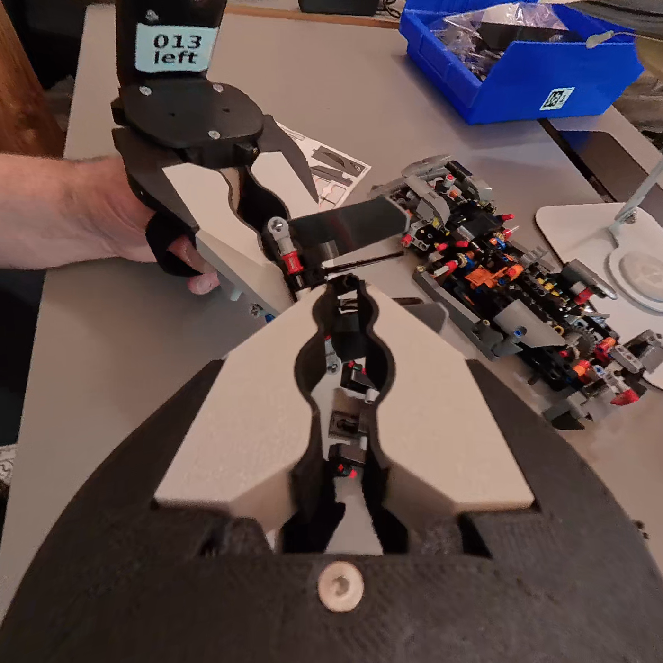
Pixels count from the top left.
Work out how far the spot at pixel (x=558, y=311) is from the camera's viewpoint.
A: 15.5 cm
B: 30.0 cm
B: 30.0 cm
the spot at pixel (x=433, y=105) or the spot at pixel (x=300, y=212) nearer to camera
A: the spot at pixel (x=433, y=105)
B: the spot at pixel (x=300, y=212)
B: the spot at pixel (x=300, y=212)
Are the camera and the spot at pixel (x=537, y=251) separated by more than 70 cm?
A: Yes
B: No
B: No
